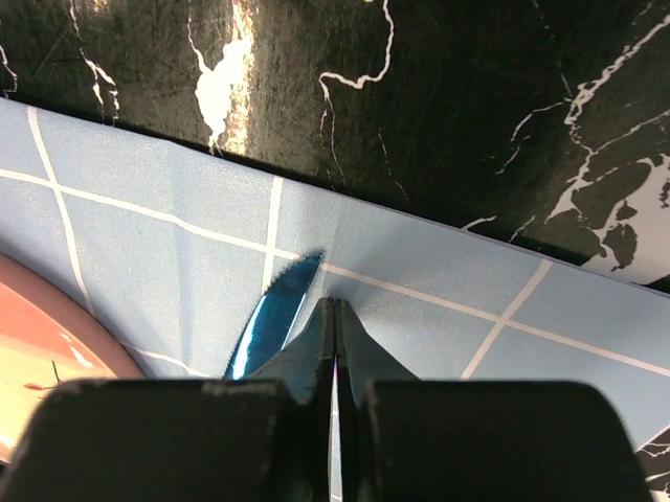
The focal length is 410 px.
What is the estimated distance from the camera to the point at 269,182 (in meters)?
0.126

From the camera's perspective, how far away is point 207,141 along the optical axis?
0.126m

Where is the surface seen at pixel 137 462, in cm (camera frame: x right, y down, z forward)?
(-1.5, 1.5, 3.0)

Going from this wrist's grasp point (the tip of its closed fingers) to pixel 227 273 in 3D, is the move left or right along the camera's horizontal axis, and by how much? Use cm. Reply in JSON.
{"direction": "left", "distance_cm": 4.0}

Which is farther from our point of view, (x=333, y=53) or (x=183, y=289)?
(x=183, y=289)

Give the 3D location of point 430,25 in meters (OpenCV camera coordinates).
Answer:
(0.021, -0.054, 0.095)

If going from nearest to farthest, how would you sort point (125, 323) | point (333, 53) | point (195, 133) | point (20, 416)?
point (333, 53) < point (195, 133) < point (125, 323) < point (20, 416)

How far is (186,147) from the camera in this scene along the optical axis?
0.129 m

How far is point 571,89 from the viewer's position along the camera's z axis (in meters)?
0.096

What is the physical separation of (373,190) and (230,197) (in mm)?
46

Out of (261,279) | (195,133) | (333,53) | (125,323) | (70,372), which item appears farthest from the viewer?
(70,372)

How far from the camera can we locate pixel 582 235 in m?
0.116

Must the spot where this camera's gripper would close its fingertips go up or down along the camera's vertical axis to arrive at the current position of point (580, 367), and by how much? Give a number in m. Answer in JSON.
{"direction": "down", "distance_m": 0.020}

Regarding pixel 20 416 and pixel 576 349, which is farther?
pixel 20 416

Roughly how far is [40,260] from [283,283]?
0.361ft

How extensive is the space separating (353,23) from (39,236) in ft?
0.491

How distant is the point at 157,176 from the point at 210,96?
35 mm

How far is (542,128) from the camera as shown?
10.2cm

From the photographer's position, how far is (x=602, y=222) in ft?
0.369

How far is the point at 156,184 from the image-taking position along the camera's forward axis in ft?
0.450

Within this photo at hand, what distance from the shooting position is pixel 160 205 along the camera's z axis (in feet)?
0.465

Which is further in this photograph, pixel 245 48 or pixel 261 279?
pixel 261 279

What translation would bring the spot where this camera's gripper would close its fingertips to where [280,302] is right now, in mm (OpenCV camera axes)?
(-20, -2, 4)

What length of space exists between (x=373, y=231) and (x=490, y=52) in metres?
0.058

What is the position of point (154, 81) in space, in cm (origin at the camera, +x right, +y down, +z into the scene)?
(-5.4, -5.1, 11.8)

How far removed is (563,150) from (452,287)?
0.170 ft

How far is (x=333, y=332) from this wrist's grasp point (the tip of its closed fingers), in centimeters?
3.8
